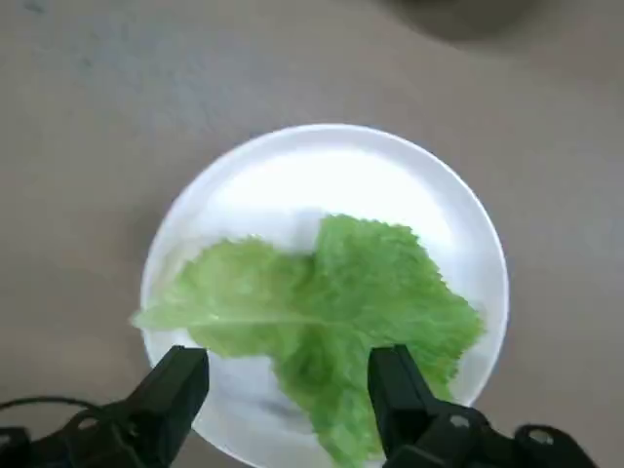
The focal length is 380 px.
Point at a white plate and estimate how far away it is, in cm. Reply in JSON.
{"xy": [271, 189], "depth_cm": 19.2}
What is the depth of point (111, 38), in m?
0.18
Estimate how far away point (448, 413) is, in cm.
9.5
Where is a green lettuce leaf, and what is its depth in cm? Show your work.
Pixel: (313, 312)
Endpoints: (278, 380), (386, 224)
Span in pixels = sqrt((386 - 278)**2 + (380 - 224)**2) = 190 px
Real span ~ 10.2 cm
Depth = focal length * real span / span in pixels = 380 * 10.2 / 190 = 20.4 cm
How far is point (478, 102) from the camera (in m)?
0.20
